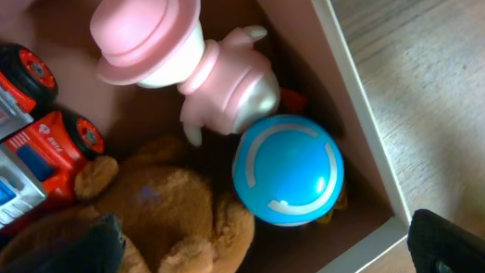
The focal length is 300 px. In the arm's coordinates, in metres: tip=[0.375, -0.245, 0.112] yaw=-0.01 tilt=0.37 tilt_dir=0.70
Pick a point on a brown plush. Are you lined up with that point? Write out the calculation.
Brown plush: at (186, 227)
Where the gripper would land: (233, 164)
Gap right in the image ~ -0.024 m
Gap up in the image ~ -0.026 m
Image right, in the arm's axes = (cos(yaw), sin(yaw)) = (cos(-0.01), sin(-0.01)) = (1.000, -0.010)
Image up, in the arm's axes = (-sin(yaw), cos(yaw)) = (0.010, 1.000)
Move = gap right * image right + gap up * image up = -0.024 * (1.000, -0.010) + (-0.026) * (0.010, 1.000) = (-0.024, -0.026) m
New position = tip + move = (0.375, -0.245) + (-0.024, -0.026) = (0.351, -0.271) m
Length of the move = sqrt((-0.024)**2 + (-0.026)**2) = 0.035 m
Lined up (within 0.02 m)? 0.035 >= 0.02, so no
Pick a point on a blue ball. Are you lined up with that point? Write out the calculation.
Blue ball: at (289, 162)
Where the gripper would land: (233, 164)
Gap right in the image ~ 0.024 m
Gap up in the image ~ 0.004 m
Image right, in the arm's axes = (cos(yaw), sin(yaw)) = (cos(-0.01), sin(-0.01)) = (1.000, -0.010)
Image up, in the arm's axes = (-sin(yaw), cos(yaw)) = (0.010, 1.000)
Move = gap right * image right + gap up * image up = 0.024 * (1.000, -0.010) + 0.004 * (0.010, 1.000) = (0.024, 0.004) m
New position = tip + move = (0.375, -0.245) + (0.024, 0.004) = (0.399, -0.241) m
Length of the move = sqrt(0.024**2 + 0.004**2) = 0.024 m
Lined up (within 0.02 m)? 0.024 >= 0.02, so no
